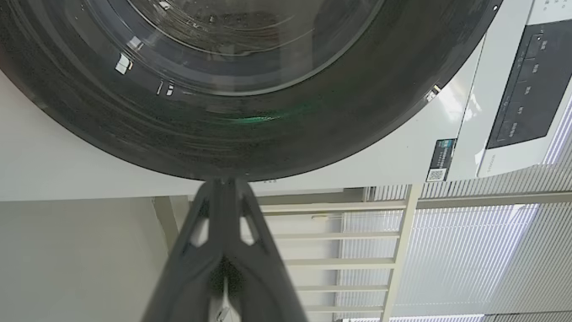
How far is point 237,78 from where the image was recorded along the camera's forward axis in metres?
0.441

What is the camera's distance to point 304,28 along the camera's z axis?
1.379 feet

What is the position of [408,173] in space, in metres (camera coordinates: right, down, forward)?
(0.150, 0.015, 0.529)

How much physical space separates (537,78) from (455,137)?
0.105 metres

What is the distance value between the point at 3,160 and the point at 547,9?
625 millimetres

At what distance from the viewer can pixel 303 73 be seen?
0.424 metres

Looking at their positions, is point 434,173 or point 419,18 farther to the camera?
point 434,173

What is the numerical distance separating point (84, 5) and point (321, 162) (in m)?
0.298

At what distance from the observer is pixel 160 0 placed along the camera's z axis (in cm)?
41.2

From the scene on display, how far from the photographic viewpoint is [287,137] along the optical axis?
43.9 centimetres

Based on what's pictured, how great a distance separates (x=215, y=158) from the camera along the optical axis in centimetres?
44.5

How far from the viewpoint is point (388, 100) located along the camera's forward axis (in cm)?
41.4

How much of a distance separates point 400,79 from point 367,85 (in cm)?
3.1

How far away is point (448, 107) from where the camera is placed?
472mm

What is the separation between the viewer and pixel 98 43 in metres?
0.401

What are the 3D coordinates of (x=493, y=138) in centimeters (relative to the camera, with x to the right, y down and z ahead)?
(24.5, -2.7, 51.5)

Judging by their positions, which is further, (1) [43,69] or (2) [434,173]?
(2) [434,173]

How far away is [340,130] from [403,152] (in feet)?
0.373

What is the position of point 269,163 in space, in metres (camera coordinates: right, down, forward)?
(-0.018, 0.004, 0.451)

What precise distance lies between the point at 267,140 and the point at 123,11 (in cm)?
20.8
